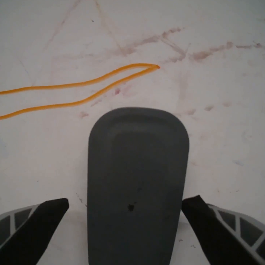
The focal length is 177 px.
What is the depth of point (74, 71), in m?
0.110
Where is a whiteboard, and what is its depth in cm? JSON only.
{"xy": [246, 179], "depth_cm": 13.1}
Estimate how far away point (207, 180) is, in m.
0.130
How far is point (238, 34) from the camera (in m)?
0.107
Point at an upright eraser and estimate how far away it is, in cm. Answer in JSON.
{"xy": [137, 194], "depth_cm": 10.3}
